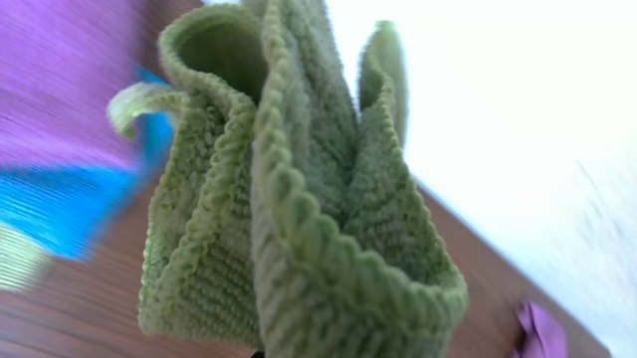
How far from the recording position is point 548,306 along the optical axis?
24.35 inches

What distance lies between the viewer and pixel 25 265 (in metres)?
0.18

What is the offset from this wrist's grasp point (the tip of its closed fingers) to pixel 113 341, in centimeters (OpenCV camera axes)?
(-14.2, 7.8, 12.5)

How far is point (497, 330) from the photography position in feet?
1.65

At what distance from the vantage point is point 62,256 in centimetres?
20.6

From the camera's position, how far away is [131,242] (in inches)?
9.15

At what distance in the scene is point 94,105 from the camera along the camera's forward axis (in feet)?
0.53

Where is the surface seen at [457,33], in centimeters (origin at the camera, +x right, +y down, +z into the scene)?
(11.5, -12.3, 27.0)

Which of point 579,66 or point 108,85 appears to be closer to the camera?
point 108,85

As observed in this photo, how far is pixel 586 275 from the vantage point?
537 millimetres

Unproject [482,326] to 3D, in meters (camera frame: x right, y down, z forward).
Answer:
(0.241, 0.220, 0.479)

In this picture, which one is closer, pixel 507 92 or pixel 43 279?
pixel 43 279

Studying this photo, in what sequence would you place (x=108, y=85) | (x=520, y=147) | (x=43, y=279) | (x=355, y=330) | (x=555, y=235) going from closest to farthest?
(x=355, y=330) < (x=108, y=85) < (x=43, y=279) < (x=520, y=147) < (x=555, y=235)

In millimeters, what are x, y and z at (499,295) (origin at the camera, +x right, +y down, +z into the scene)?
(287, 187, 516)

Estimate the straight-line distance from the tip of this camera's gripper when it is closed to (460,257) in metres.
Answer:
0.43

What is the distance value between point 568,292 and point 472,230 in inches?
11.86

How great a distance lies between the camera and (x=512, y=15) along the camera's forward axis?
0.25m

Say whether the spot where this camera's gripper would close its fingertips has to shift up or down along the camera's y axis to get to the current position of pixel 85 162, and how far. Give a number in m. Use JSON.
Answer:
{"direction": "up", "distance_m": 0.042}

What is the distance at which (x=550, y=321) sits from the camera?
21.40 inches

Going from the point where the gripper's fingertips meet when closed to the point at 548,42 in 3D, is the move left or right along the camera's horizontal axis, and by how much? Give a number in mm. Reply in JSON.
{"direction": "right", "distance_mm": 186}

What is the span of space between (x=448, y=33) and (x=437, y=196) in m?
0.24

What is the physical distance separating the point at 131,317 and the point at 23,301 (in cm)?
6.2

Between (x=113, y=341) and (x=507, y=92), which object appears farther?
(x=507, y=92)

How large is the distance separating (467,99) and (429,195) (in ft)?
0.53

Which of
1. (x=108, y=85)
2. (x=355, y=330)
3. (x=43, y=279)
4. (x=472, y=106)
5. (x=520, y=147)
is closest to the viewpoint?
(x=355, y=330)

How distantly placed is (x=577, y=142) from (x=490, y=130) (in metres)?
0.09

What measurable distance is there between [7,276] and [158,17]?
207 millimetres
